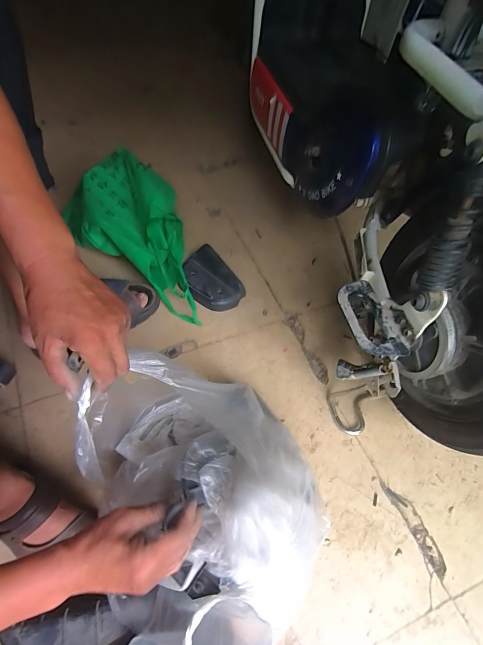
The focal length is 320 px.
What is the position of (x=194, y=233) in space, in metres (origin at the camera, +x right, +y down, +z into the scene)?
(-0.133, -0.222, 0.943)

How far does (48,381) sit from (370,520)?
0.667m

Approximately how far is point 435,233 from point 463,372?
213 mm

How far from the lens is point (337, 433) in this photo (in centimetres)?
60.8

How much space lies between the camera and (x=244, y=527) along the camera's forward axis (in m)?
0.307

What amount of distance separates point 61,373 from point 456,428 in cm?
53.6

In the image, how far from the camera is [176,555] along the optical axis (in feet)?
0.996

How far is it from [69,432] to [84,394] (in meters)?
0.278

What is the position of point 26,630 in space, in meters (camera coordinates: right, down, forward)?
(-0.269, 0.386, 0.320)

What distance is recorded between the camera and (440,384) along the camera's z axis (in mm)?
493

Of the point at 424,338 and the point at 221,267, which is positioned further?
the point at 221,267

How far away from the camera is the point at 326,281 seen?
0.847 metres

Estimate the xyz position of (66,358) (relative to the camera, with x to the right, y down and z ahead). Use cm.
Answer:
(-18.0, 4.2, 31.9)

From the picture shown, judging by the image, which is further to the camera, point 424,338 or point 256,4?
point 256,4

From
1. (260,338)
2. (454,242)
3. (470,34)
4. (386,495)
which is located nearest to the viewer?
(454,242)

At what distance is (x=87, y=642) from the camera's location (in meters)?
0.320

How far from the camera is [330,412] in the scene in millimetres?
636

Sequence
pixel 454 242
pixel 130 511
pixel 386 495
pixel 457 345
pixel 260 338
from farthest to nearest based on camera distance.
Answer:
pixel 260 338
pixel 386 495
pixel 457 345
pixel 454 242
pixel 130 511

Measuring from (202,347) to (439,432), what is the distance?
18.31 inches

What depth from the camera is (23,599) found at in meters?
0.253

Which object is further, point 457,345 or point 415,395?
point 415,395

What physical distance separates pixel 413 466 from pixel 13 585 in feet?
2.109

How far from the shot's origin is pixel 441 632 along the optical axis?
42.7 cm
